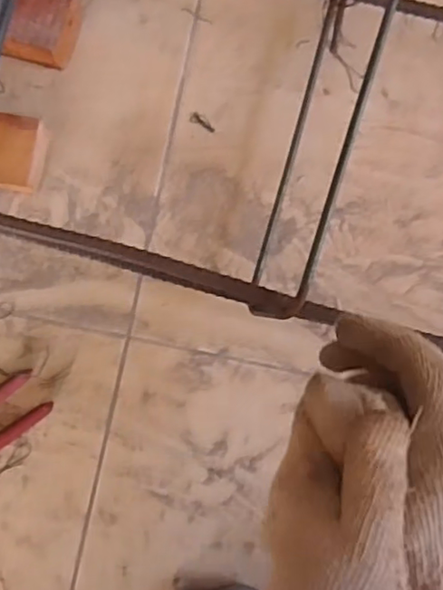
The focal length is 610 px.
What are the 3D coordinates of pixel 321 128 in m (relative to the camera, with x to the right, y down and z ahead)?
(0.090, -0.153, 0.550)

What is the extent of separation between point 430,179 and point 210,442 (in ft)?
1.008

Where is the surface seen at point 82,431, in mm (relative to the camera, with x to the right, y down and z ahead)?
(-121, 117, 524)

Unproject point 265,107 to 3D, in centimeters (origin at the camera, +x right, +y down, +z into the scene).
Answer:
(4.0, -17.3, 54.9)

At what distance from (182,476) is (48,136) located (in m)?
0.323

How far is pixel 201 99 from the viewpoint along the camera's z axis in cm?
54.4

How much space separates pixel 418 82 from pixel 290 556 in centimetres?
43.7

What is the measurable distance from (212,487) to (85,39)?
16.35 inches

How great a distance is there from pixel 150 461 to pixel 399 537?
278 mm

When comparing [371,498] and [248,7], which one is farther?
[248,7]

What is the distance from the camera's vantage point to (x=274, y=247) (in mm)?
538

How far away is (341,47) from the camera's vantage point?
54.4 centimetres

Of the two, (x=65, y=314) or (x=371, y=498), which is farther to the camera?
(x=65, y=314)

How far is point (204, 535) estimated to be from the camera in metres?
0.521

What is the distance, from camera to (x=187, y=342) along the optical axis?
533 millimetres

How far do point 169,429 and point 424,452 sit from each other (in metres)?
0.259

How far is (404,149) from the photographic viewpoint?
55.5 cm

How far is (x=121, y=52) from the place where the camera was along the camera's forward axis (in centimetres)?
54.1

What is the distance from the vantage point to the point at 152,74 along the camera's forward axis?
1.779 ft

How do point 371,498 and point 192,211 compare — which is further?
point 192,211

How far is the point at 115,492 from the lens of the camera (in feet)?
1.714
